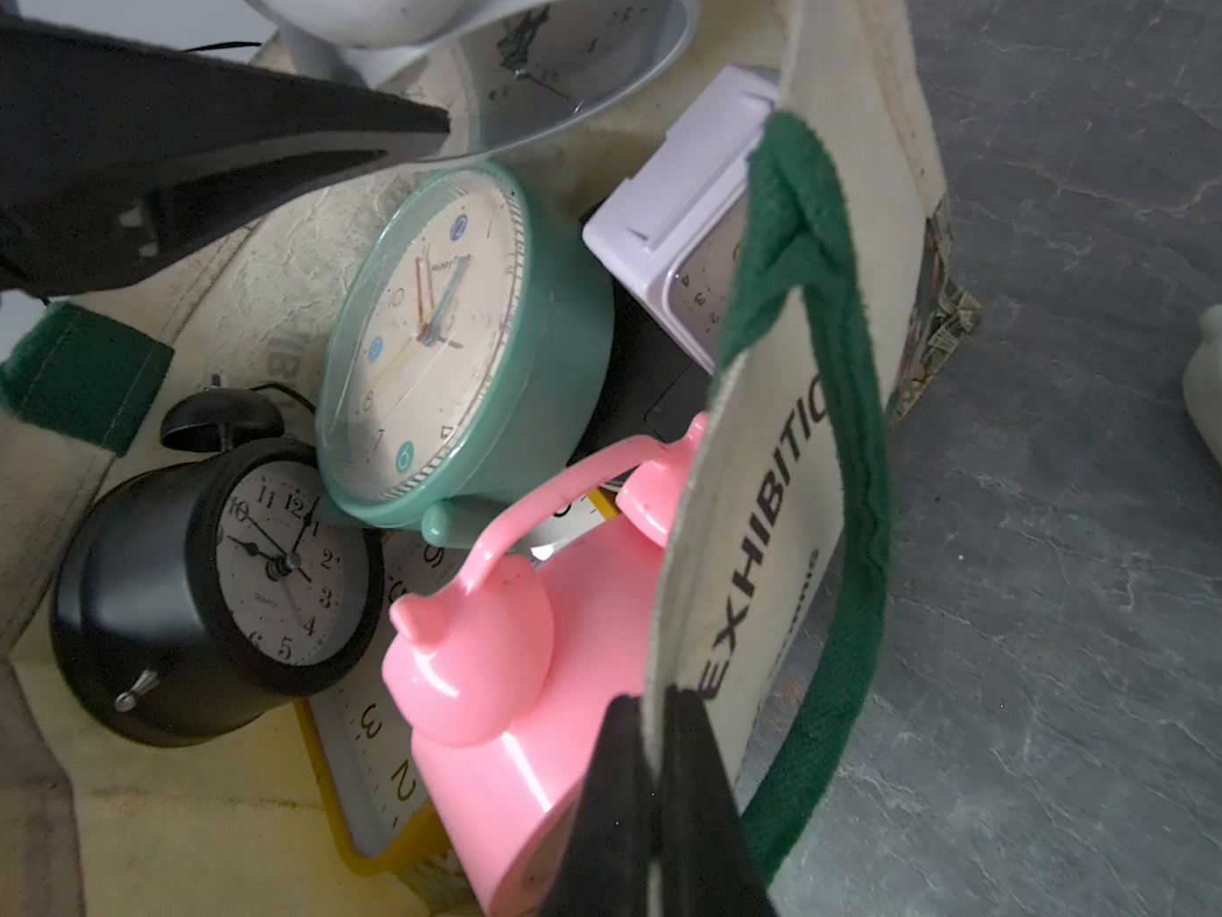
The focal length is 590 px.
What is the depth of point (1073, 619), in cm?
23.4
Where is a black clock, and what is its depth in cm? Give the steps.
Pixel: (214, 582)
Edge pixels: (116, 488), (306, 695)
Size in the image = √((306 − 116)² + (695 − 488)²) = 281 px
Real size ≈ 8.8 cm
Distance = focal length × real size ÷ size in the image = 590 × 8.8 ÷ 281 = 18.5 cm
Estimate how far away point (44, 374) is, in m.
0.18
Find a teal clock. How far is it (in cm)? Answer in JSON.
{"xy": [453, 335], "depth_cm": 19.6}
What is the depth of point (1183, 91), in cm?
28.0
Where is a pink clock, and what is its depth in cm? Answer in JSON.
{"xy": [519, 684], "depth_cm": 11.9}
